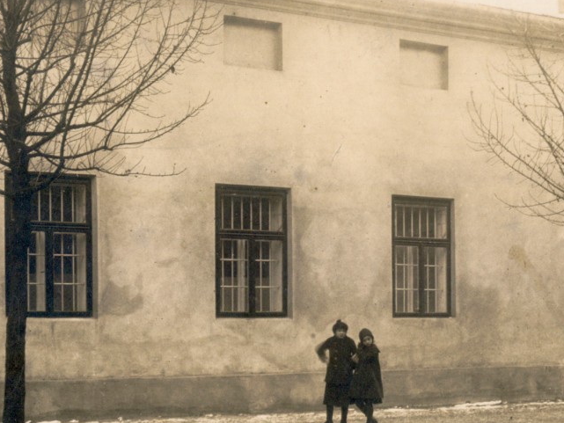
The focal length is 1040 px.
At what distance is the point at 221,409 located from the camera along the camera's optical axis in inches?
581

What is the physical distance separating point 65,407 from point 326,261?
14.5 ft

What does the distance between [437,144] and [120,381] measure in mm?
6359

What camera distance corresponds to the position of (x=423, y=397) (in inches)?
637

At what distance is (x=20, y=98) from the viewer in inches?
424

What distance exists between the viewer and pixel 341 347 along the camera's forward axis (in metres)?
13.1

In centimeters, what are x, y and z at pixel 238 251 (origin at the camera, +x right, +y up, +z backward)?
(-63, -60, -1536)

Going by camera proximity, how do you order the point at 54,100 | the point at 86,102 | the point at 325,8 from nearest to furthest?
1. the point at 86,102
2. the point at 54,100
3. the point at 325,8

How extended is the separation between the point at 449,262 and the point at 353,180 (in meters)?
2.26

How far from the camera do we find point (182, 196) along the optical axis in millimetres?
14780

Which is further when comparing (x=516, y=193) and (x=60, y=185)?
(x=516, y=193)

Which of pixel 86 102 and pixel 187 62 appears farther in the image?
pixel 187 62

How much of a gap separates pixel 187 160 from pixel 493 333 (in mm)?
5925

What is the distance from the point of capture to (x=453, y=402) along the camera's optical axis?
54.0 ft

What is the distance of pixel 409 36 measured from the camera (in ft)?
54.6

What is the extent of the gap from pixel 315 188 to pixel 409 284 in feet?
7.62

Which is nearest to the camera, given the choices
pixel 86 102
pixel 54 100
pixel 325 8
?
pixel 86 102

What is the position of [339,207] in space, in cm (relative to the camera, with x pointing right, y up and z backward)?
(88, 7, -1591)

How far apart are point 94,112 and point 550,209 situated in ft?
26.4

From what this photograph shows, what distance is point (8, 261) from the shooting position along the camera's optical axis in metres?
9.91

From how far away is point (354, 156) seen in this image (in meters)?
16.1

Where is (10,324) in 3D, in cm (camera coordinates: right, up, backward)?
(-249, -104, -974)

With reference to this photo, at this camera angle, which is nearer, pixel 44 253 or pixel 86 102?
pixel 86 102
